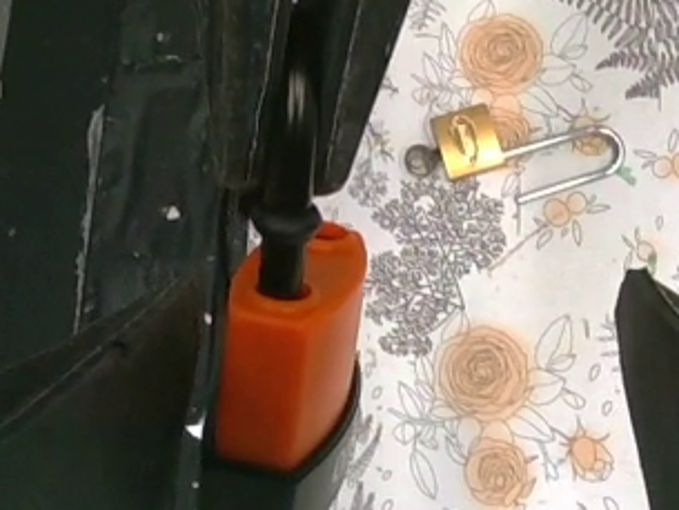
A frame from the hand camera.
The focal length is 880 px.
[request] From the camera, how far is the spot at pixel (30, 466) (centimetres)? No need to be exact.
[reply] ~9 cm
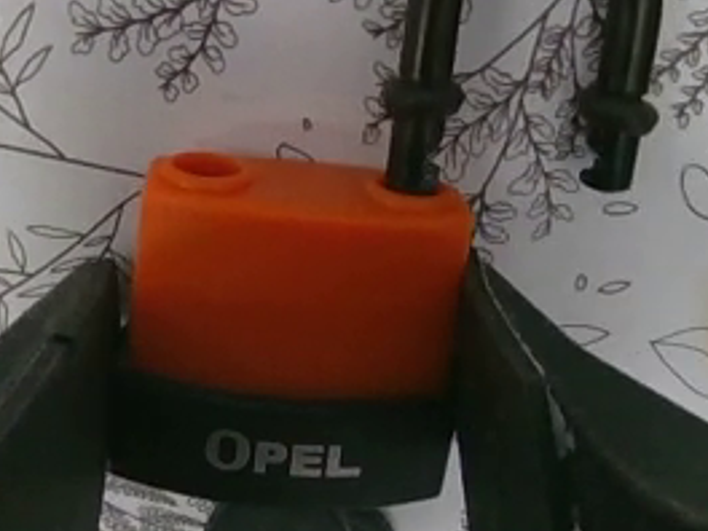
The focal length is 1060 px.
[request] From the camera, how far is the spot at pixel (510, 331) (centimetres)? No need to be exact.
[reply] ~12 cm
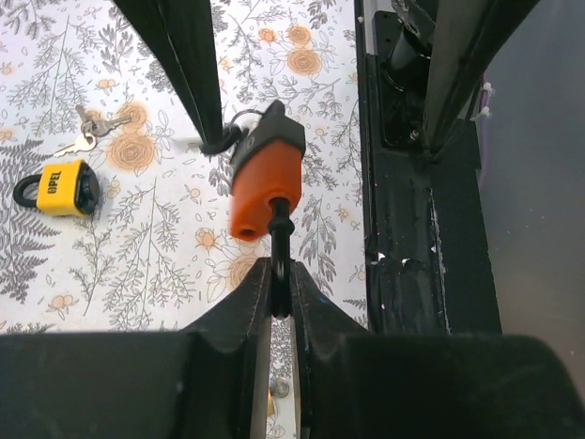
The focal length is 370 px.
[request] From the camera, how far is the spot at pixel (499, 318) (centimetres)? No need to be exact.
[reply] ~35 cm
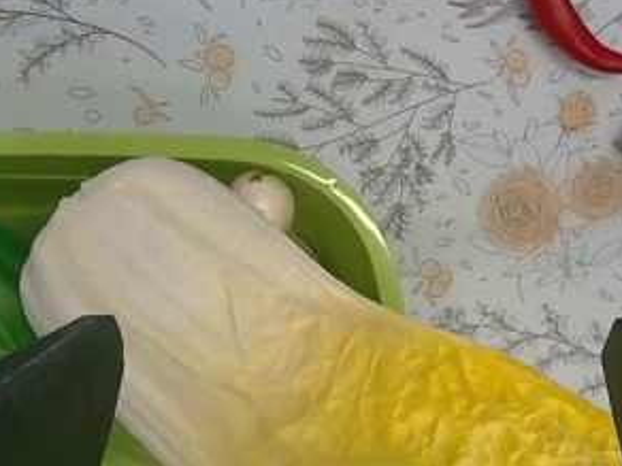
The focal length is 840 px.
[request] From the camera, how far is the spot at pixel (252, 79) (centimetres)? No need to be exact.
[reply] ~38 cm
